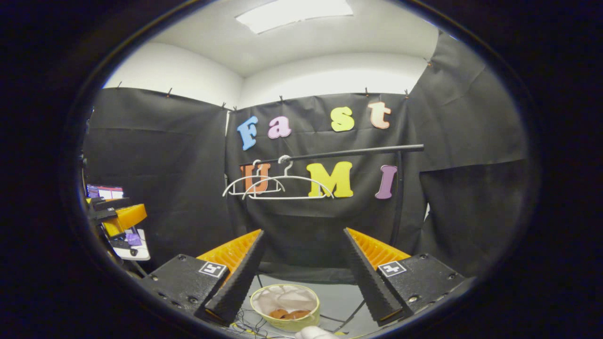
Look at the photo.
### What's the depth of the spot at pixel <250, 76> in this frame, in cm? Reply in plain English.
About 210.2 centimetres.

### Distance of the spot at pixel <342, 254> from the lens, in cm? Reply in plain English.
Somewhere near 109.5 centimetres.

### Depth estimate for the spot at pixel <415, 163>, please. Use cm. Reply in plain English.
I'd say 99.8 centimetres.

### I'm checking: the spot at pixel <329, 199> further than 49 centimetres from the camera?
yes

